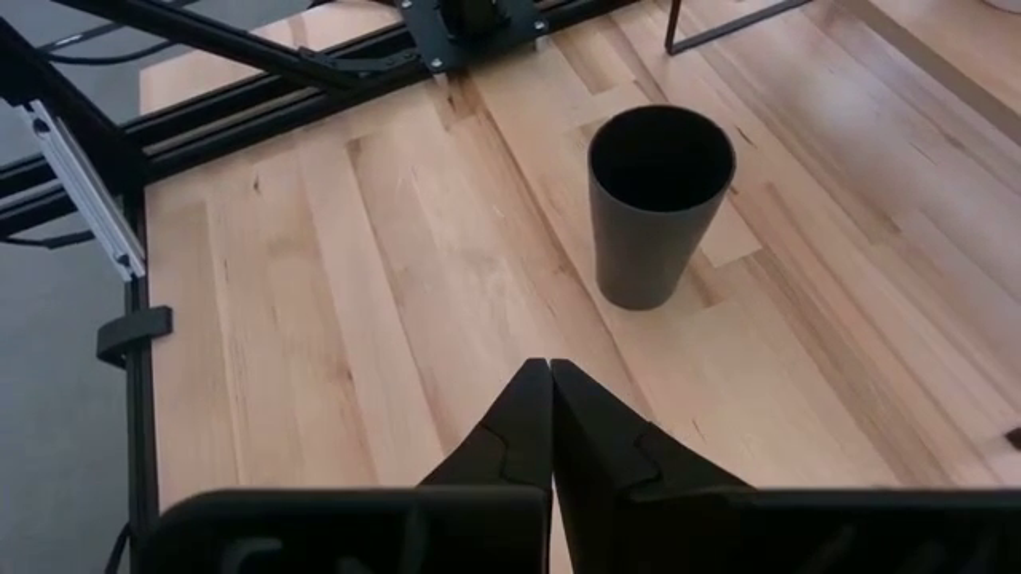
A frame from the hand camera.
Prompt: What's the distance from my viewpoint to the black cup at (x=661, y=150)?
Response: 30.9 cm.

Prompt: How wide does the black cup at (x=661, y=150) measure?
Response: 6.7 cm.

